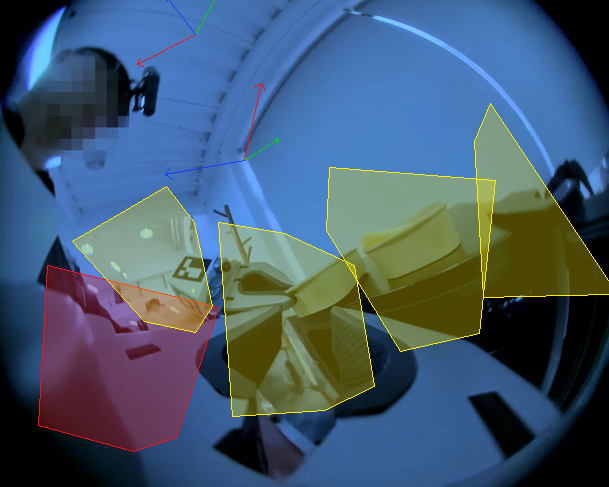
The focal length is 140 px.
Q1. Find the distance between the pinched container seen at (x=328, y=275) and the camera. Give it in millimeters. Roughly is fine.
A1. 181 millimetres.

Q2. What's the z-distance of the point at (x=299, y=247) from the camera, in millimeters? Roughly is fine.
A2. 1120 millimetres.

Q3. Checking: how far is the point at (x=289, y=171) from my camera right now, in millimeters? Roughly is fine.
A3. 1015 millimetres.

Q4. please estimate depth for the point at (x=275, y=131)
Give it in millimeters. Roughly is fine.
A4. 1019 millimetres.

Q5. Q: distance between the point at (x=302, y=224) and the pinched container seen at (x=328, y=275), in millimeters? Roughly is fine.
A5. 888 millimetres.

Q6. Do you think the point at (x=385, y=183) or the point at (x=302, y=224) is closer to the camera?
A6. The point at (x=385, y=183).

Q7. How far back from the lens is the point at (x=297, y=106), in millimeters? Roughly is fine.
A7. 839 millimetres.

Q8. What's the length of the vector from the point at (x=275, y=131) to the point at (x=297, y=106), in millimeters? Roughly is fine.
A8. 278 millimetres.

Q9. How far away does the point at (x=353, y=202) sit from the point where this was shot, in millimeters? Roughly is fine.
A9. 779 millimetres.

